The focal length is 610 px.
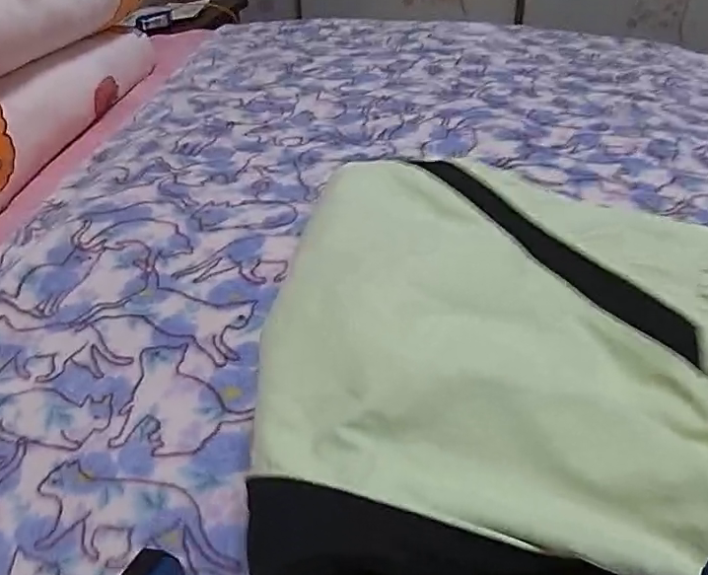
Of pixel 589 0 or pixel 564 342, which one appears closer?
pixel 564 342

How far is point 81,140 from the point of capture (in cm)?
84.1

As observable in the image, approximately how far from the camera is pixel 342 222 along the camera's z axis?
382mm

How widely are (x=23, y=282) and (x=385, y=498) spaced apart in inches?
17.99

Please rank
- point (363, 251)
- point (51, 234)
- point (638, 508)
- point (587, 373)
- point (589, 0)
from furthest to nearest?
point (589, 0) > point (51, 234) > point (363, 251) > point (587, 373) > point (638, 508)

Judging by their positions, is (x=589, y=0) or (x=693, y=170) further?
(x=589, y=0)

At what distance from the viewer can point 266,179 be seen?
0.688 metres

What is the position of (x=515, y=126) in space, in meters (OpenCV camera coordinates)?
(0.206, -0.218, 0.775)

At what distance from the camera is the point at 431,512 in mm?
230

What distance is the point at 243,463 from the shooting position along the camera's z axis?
383 millimetres

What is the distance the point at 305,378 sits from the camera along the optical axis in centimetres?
28.4

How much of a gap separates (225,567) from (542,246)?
0.284m

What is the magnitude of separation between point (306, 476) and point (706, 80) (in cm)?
108.2

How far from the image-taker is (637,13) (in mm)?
1614

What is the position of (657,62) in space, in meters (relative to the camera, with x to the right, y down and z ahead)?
(0.558, -0.456, 1.019)

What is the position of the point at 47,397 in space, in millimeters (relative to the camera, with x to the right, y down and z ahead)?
(-246, 77, 437)

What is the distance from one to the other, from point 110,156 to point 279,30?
1.889ft

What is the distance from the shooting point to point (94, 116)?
0.902 meters

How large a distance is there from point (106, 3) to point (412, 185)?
77.4cm

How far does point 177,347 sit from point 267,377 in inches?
8.04

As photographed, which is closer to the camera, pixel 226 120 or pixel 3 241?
pixel 3 241

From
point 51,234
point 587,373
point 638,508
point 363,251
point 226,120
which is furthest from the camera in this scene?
point 226,120

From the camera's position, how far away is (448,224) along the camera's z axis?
384 millimetres
